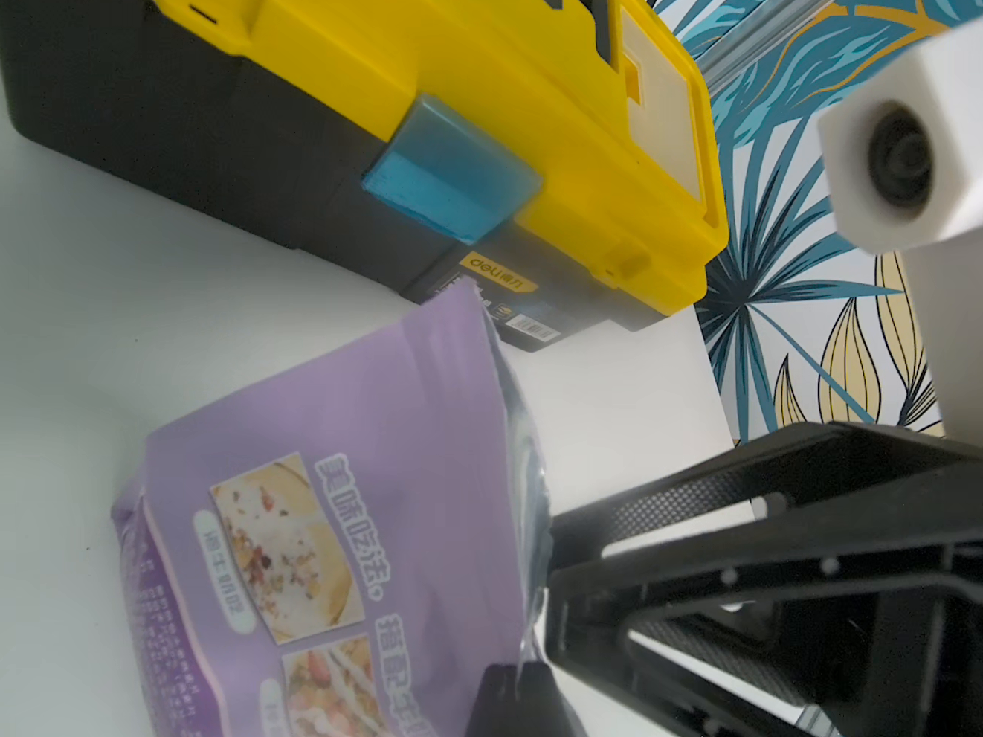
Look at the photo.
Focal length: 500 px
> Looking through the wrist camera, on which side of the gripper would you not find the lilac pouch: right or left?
Right
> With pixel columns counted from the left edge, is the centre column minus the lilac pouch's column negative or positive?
Positive
